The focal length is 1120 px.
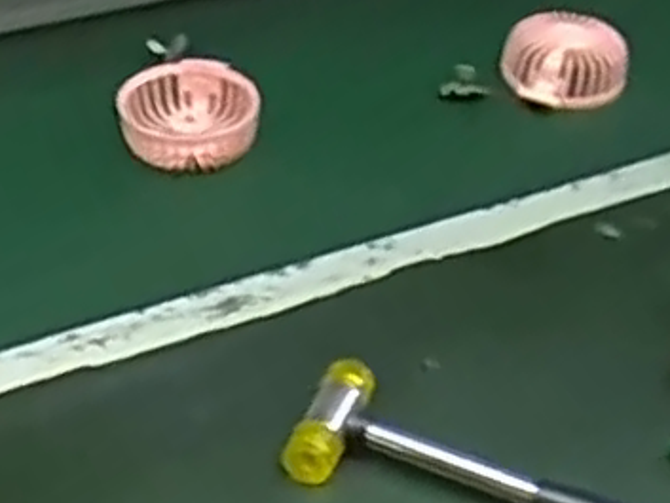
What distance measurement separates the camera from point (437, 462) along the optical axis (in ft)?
1.642

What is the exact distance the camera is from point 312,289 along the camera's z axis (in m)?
0.598

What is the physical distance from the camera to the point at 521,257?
2.057ft

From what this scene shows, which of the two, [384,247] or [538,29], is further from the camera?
[538,29]

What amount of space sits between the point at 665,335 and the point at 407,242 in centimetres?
15.7

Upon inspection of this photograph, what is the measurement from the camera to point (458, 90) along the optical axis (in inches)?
31.46

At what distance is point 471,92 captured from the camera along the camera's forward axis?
79.8 centimetres

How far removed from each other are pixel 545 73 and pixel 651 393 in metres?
0.312

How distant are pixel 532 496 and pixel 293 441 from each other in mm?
108

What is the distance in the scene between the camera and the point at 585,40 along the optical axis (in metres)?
0.810

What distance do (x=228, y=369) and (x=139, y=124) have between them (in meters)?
0.236

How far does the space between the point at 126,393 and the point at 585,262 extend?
10.58 inches

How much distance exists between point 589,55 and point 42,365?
0.453 m

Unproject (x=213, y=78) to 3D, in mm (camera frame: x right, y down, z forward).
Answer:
(-83, -117, 768)

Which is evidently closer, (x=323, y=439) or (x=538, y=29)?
(x=323, y=439)

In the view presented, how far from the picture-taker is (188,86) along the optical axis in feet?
2.536

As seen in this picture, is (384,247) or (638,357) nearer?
(638,357)

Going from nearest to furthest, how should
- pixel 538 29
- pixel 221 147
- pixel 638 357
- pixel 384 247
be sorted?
pixel 638 357, pixel 384 247, pixel 221 147, pixel 538 29

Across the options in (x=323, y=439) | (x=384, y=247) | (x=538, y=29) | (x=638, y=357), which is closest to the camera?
(x=323, y=439)

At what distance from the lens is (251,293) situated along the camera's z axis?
24.11 inches

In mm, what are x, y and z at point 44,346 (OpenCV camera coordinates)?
(-149, 49, 573)

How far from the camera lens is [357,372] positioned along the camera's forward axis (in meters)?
0.531

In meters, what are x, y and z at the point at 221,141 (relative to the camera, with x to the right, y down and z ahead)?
(-0.073, -0.071, 0.727)
